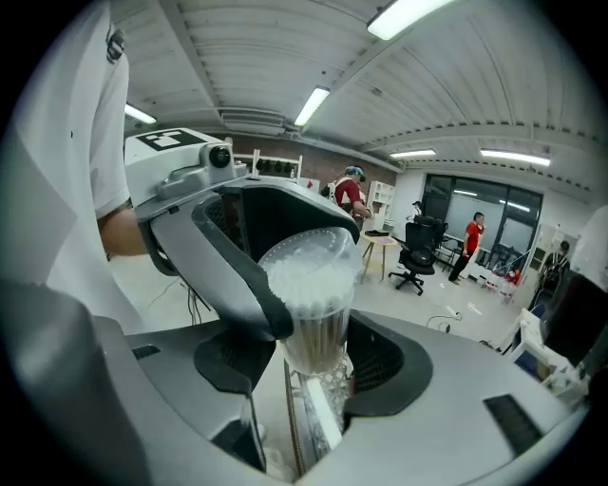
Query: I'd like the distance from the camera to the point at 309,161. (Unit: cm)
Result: roughly 360.8 cm
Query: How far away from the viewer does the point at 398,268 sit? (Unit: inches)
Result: roughly 103.2 in
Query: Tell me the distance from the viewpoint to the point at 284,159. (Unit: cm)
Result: roughly 296.1 cm
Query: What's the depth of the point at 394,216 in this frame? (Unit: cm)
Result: roughly 466.8 cm
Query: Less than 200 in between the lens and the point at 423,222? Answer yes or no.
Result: yes
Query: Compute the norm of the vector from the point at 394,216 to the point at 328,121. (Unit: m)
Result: roughly 3.765 m
